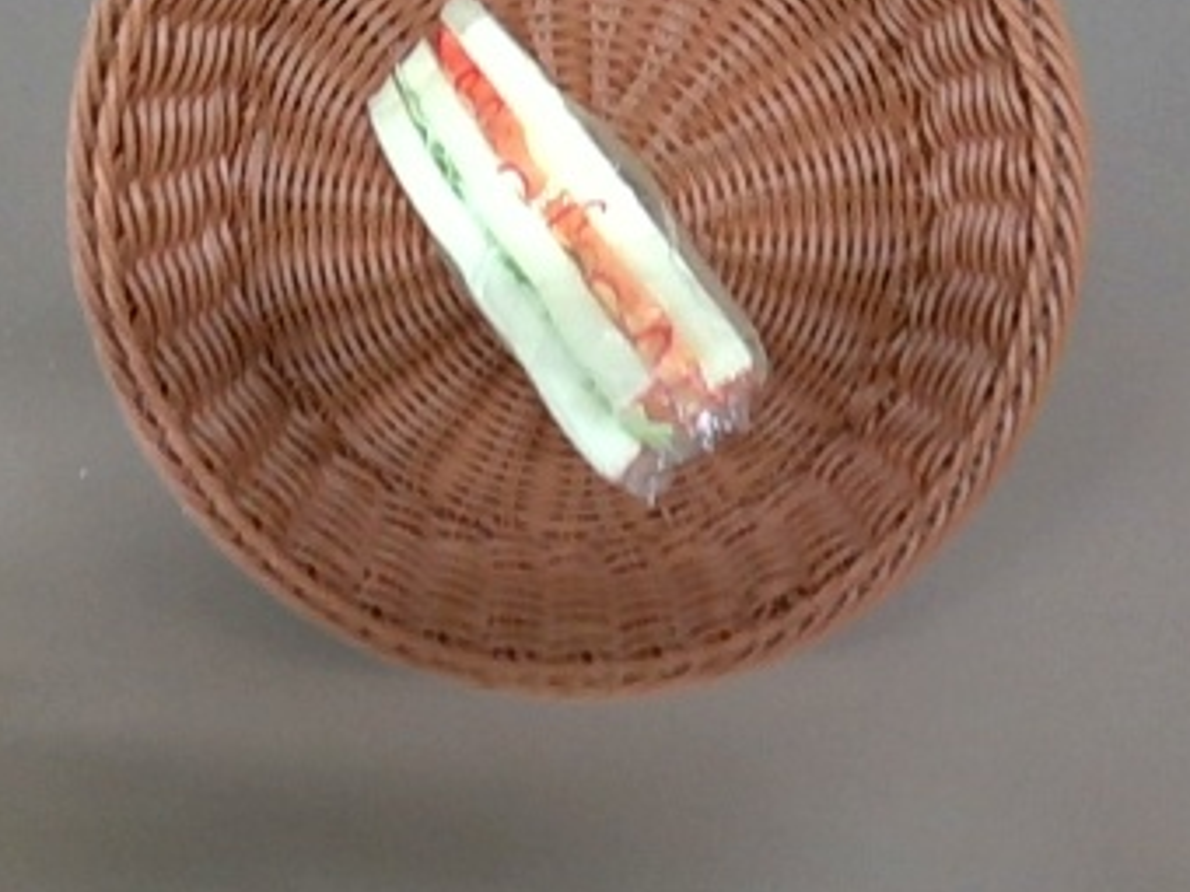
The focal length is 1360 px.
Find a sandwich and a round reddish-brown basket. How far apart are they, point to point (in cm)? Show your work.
Sandwich: at (565, 250), depth ≈ 35.2 cm
Round reddish-brown basket: at (222, 393), depth ≈ 42.8 cm
Difference across the image ≈ 11.4 cm
Depth difference = 42.8 - 35.2 = 7.6 cm
Total distance = √(difference across the image² + depth difference²) = √(11.4² + 7.6²) = 13.7 cm
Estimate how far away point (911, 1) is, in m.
0.394
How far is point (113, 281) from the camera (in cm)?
39.1
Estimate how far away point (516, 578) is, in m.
0.462
